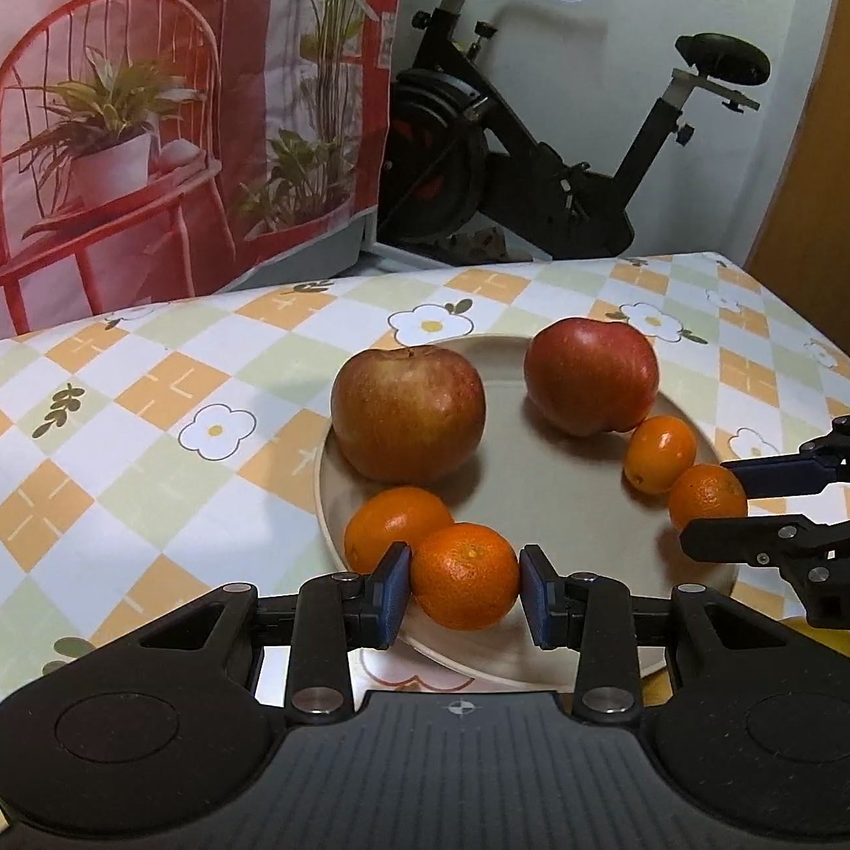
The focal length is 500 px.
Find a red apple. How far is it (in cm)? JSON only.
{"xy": [591, 375], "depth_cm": 22.3}
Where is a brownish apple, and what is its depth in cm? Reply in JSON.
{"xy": [407, 411], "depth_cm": 18.6}
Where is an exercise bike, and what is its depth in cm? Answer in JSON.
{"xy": [440, 173], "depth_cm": 113.2}
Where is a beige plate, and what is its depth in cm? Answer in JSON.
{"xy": [543, 488], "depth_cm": 23.3}
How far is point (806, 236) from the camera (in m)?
0.617
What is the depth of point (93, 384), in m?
0.250
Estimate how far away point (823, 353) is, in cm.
39.2
